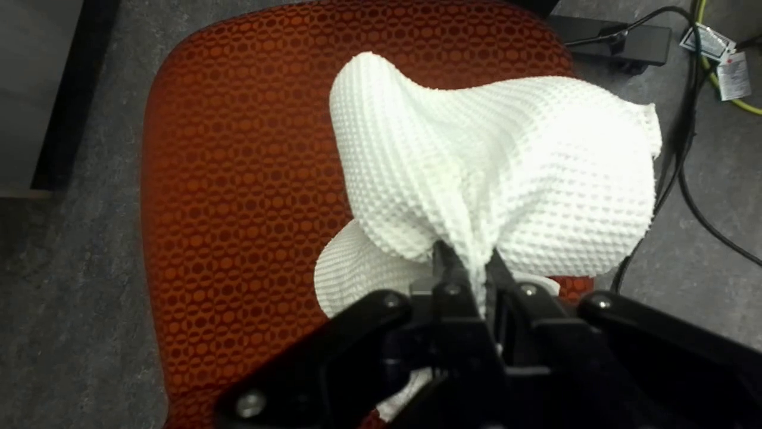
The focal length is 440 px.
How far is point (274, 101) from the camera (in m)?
0.478
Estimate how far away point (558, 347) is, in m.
0.095
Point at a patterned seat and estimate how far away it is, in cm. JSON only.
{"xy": [239, 178], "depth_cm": 46.9}
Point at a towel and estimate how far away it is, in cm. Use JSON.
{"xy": [553, 167], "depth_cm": 15.4}
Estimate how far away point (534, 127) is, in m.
0.158
